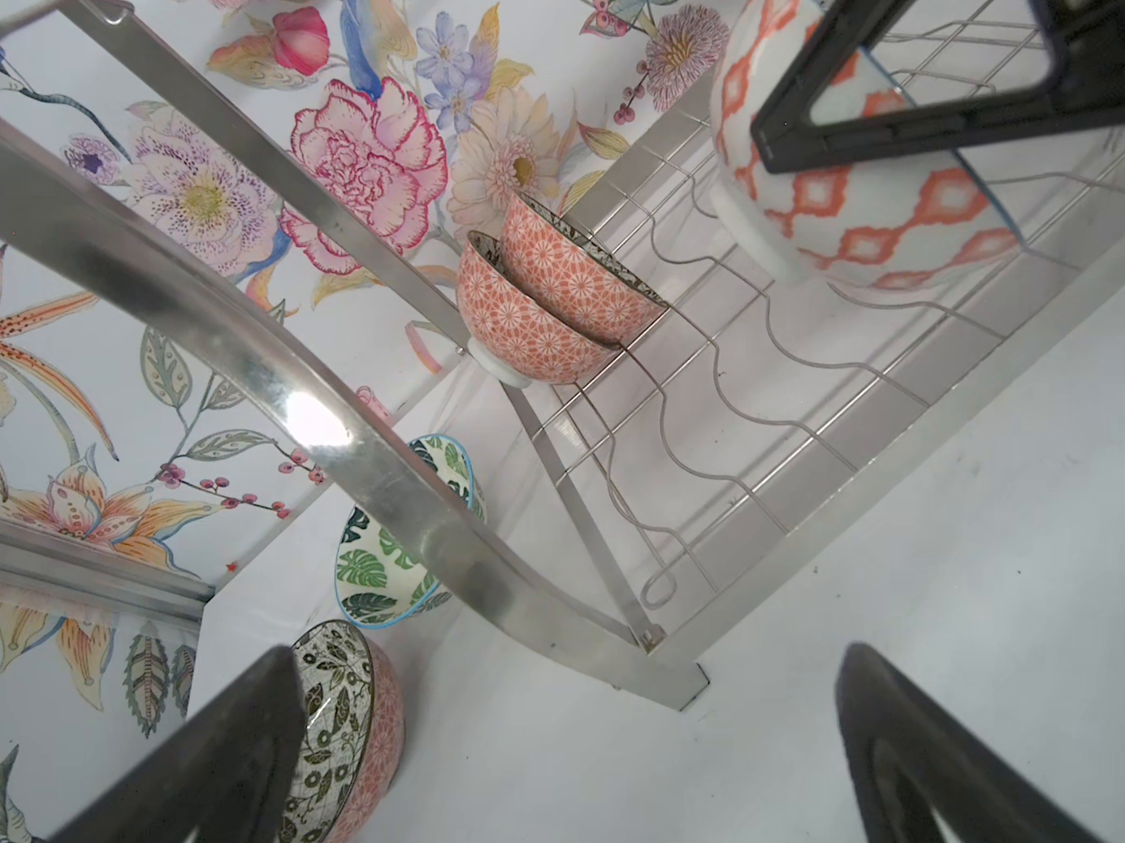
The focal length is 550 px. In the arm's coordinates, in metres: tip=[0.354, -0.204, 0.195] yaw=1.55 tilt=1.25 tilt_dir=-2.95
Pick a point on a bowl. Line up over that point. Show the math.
Bowl: at (559, 264)
Spot straight below the gripper: (832, 786)
Offset right in the image ~ -0.049 m
Offset up in the image ~ 0.207 m
Image right, in the arm's axes = (cos(yaw), sin(yaw)) = (cos(1.55), sin(1.55)) = (0.021, 1.000)
Image up, in the arm's axes = (-sin(yaw), cos(yaw)) = (-1.000, 0.021)
Move = offset right * image right + offset up * image up = -0.049 * (0.021, 1.000) + 0.207 * (-1.000, 0.021) = (-0.208, -0.045) m
Goal = tip + move = (0.354, -0.204) + (-0.208, -0.045) = (0.146, -0.249) m
Distance to move = sqrt((-0.208)**2 + (-0.045)**2) = 0.213 m
Lined up before the move (within 0.02 m)? 0.213 >= 0.02, so no
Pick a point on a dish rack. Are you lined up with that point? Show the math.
Dish rack: at (781, 395)
Spot straight below the gripper: (832, 786)
Offset right in the image ~ 0.025 m (as if seen from straight overhead; perspective puts the point's pixel left of the landing spot)
Offset up in the image ~ 0.167 m
Image right, in the arm's axes = (cos(yaw), sin(yaw)) = (cos(1.55), sin(1.55)) = (0.021, 1.000)
Image up, in the arm's axes = (-sin(yaw), cos(yaw)) = (-1.000, 0.021)
Move = offset right * image right + offset up * image up = 0.025 * (0.021, 1.000) + 0.167 * (-1.000, 0.021) = (-0.166, 0.029) m
Goal = tip + move = (0.354, -0.204) + (-0.166, 0.029) = (0.188, -0.175) m
Distance to move = sqrt((-0.166)**2 + 0.029**2) = 0.169 m
Lined up (within 0.02 m)? 0.169 >= 0.02, so no
